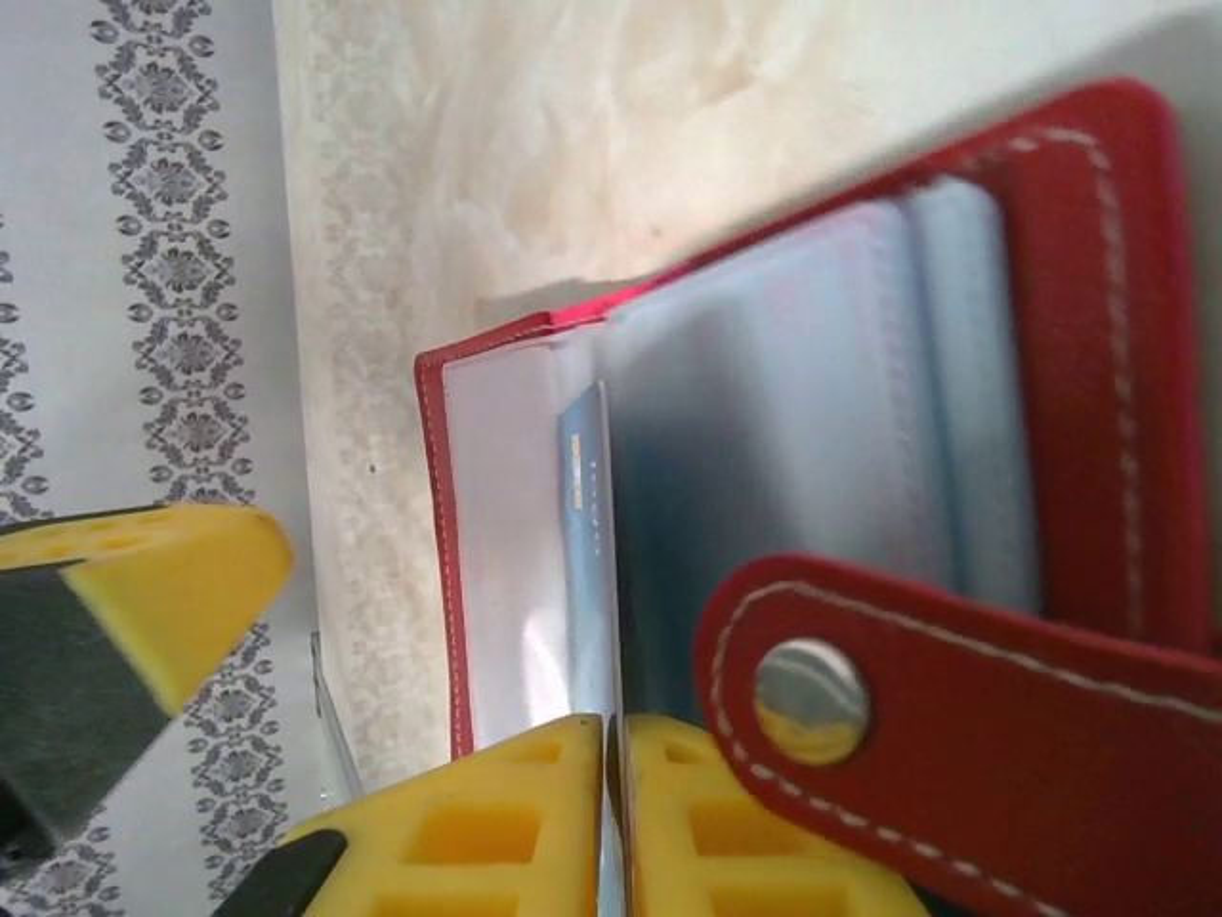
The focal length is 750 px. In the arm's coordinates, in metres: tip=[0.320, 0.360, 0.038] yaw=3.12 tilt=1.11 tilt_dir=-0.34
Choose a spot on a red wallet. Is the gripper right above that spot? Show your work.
Red wallet: at (1037, 768)
Going straight down, the gripper lands at: (739, 715)
Offset right in the image ≈ 0.050 m
Offset up in the image ≈ 0.022 m, after correcting for the viewing angle (in raw pixels, the point is below the landing spot)
Image right, in the arm's axes = (cos(yaw), sin(yaw)) = (cos(3.12), sin(3.12)) = (-1.000, 0.022)
Image up, in the arm's axes = (-sin(yaw), cos(yaw)) = (-0.022, -1.000)
Move = offset right × image right + offset up × image up = 0.050 × (-1.000, 0.022) + 0.022 × (-0.022, -1.000) = (-0.050, -0.021) m
Target = tip + move = (0.320, 0.360) + (-0.050, -0.021) = (0.270, 0.339) m
Distance to move = √((-0.050)² + (-0.021)²) = 0.054 m
Lined up (within 0.02 m)? 0.054 ≥ 0.02, so no
